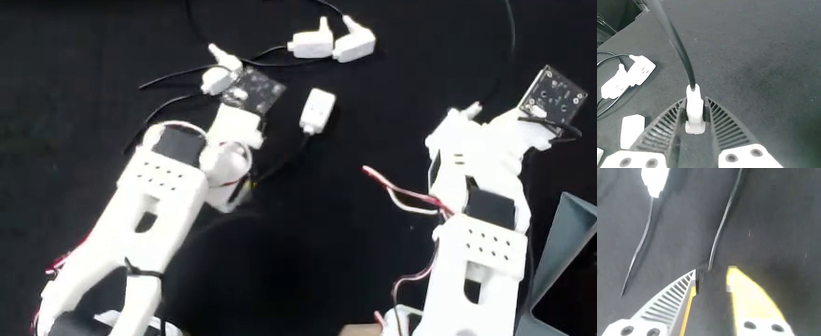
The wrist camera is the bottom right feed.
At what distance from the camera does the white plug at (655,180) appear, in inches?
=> 5.8
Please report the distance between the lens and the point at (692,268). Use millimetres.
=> 186
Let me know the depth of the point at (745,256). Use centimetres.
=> 18.0
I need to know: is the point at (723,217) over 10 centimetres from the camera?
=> yes
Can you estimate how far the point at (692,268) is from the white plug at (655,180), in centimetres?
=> 9.9
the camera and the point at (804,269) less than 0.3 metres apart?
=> yes
